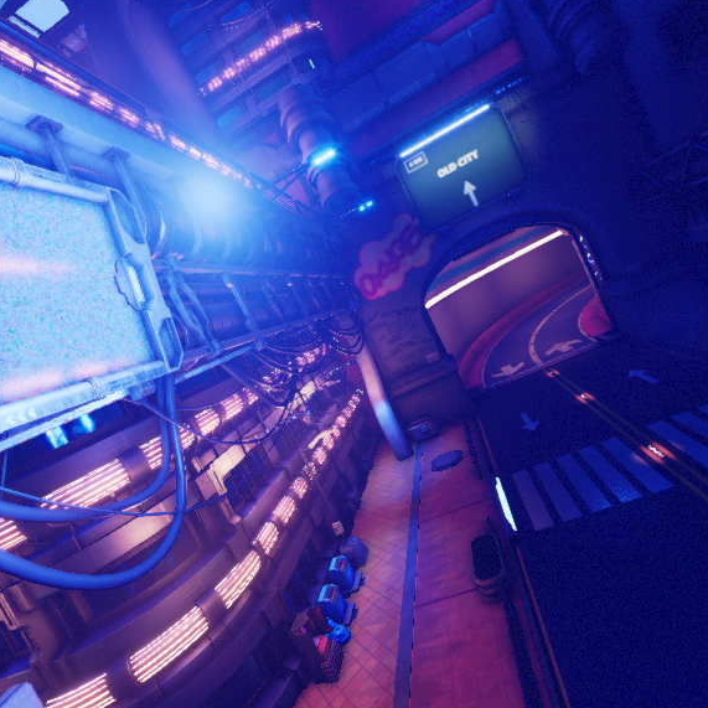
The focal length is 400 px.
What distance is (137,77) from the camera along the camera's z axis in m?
27.2

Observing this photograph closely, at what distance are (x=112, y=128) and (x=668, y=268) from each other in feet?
99.7

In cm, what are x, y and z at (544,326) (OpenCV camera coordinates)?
(2153, -313, 4420)

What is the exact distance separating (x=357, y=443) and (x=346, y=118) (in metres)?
24.2

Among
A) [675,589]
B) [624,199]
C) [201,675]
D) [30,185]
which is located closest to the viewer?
[30,185]

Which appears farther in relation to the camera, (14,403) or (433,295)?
(433,295)

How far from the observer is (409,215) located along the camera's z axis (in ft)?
91.2

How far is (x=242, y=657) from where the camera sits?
12.1 m

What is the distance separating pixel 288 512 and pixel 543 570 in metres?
9.31

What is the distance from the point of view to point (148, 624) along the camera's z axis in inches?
437

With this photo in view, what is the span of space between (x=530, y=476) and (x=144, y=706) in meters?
16.2

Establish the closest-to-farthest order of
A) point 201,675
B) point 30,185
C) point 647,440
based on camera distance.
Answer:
point 30,185 → point 201,675 → point 647,440

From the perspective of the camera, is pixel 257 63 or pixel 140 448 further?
pixel 257 63

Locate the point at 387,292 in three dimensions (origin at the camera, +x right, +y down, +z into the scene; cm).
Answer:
(248, -461, 2908)

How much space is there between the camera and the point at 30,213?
16.6 feet

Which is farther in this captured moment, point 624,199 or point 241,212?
point 624,199

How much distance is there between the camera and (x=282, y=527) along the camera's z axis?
1500 centimetres

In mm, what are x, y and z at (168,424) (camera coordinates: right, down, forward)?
(-4028, 1518, 8744)

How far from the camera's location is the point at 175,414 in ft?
28.8

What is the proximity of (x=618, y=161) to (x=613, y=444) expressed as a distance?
18651mm

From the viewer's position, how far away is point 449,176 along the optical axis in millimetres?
26275

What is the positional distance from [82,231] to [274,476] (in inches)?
537

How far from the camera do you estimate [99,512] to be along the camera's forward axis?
6.64 metres
